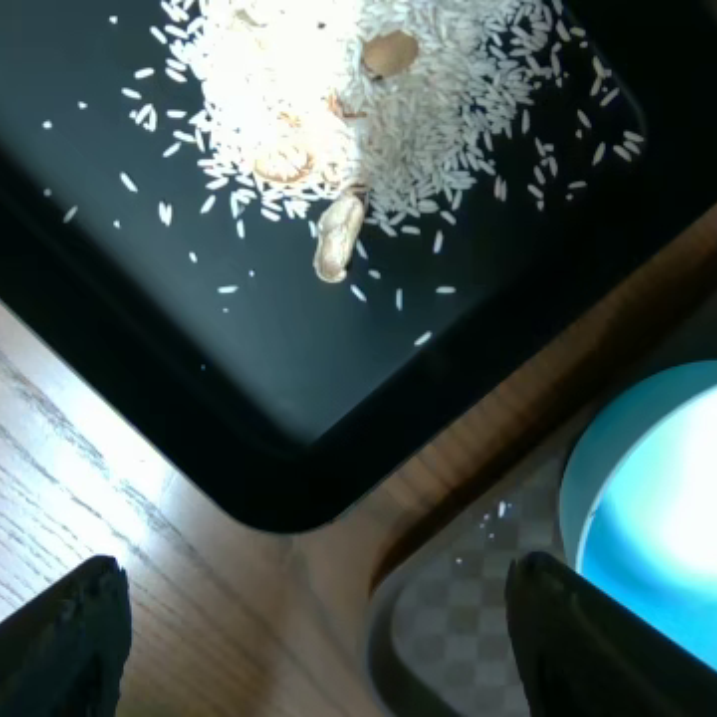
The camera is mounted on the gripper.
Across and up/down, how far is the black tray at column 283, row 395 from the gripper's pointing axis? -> 1.0 cm to the left and 3.8 cm down
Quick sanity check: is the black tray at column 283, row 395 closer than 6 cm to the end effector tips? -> No
